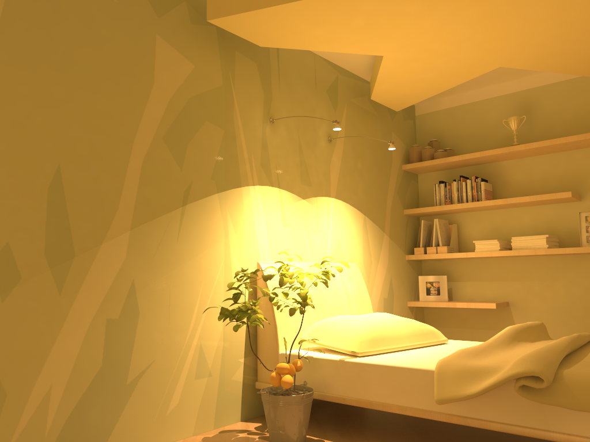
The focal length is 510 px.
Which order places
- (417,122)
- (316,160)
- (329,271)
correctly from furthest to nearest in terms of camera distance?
1. (417,122)
2. (316,160)
3. (329,271)

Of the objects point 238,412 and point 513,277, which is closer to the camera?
point 238,412

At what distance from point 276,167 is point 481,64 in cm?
149

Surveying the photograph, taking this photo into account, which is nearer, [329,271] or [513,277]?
[329,271]

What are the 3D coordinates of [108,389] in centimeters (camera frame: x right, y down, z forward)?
(-83, 75, 227)

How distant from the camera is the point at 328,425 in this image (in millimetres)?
2757

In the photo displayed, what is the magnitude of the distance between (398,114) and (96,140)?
2.95 meters

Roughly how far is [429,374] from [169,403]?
125cm

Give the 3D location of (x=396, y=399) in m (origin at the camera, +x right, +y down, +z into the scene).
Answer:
(0.46, 0.81, 2.33)

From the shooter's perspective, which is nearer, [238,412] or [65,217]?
[65,217]

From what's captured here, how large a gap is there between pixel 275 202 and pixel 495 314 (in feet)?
7.28

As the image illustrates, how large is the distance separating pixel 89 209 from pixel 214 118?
3.06 ft

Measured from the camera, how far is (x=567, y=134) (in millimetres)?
3959

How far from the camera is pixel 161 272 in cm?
253

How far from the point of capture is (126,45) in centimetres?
249

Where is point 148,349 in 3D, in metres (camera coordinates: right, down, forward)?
(-0.70, 0.62, 2.44)

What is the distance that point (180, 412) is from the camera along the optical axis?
2548 millimetres

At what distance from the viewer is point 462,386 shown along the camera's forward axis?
2.05 meters

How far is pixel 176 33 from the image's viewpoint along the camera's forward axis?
2731mm

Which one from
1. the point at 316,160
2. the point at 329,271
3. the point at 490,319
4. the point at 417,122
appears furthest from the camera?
the point at 417,122

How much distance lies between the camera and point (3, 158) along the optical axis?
6.63 ft

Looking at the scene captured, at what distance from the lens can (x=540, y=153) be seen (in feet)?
13.1

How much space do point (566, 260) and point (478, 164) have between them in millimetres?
1053
